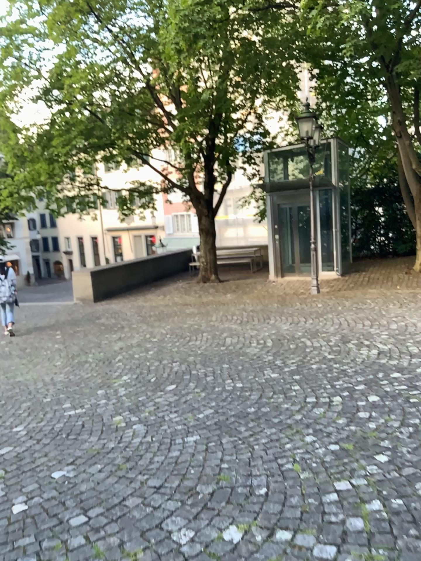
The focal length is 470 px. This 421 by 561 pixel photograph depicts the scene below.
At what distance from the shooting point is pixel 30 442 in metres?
3.48

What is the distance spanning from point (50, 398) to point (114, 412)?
926 millimetres

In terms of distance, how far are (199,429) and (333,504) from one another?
50.2 inches

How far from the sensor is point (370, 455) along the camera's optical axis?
2.62 meters

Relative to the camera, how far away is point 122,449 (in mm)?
3158

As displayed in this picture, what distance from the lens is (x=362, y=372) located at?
160 inches

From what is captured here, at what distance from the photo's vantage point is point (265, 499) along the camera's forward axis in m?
2.32

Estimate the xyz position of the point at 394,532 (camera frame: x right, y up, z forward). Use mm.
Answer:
(782, -1091, 1983)

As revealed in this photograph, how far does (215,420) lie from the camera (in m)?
3.43

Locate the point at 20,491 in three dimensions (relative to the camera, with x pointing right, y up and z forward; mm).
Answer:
(-1109, -1266, 2744)

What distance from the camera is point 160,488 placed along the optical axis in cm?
256

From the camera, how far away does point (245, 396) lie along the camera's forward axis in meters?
3.85

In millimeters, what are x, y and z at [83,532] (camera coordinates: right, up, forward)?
(-603, -1233, 2242)

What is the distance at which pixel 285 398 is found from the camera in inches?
145

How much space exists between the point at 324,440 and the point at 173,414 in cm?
129
